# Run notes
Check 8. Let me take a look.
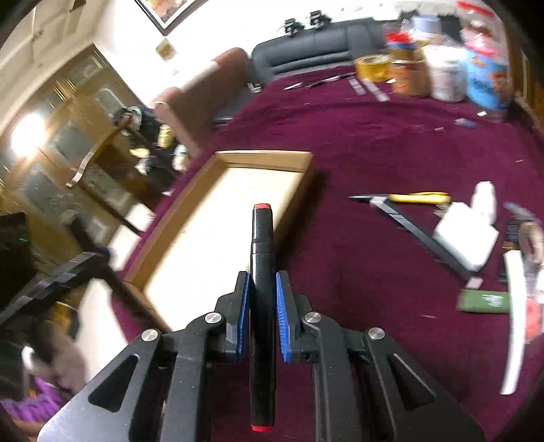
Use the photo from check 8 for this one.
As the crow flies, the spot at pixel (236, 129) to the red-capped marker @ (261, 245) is 44.0 cm.
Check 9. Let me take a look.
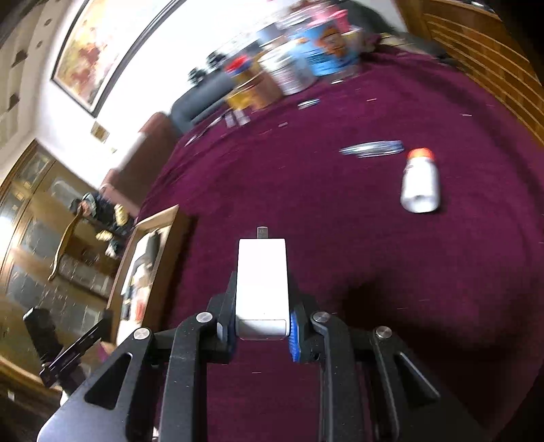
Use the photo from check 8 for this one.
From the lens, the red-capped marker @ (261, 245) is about 12.1 cm away.
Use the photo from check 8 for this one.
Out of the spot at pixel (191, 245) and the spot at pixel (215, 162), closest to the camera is the spot at pixel (191, 245).
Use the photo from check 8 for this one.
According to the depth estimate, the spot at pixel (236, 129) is 48.1 cm from the camera.
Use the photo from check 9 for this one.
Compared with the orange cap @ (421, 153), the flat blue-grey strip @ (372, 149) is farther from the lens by 5.2 cm.
